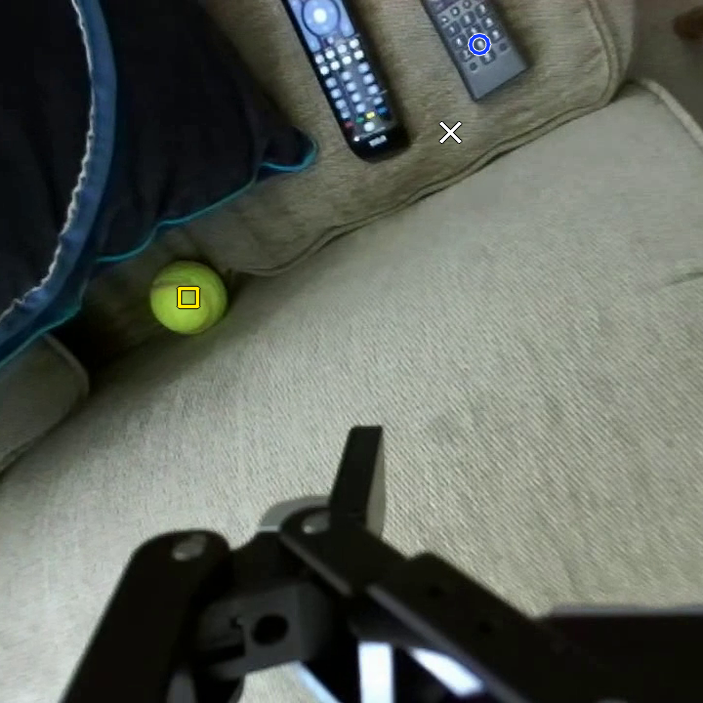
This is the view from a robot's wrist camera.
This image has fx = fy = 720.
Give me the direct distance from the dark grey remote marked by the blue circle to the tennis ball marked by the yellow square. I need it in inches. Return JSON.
{"value_in": 12.6}
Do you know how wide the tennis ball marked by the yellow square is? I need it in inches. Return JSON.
{"value_in": 2.7}
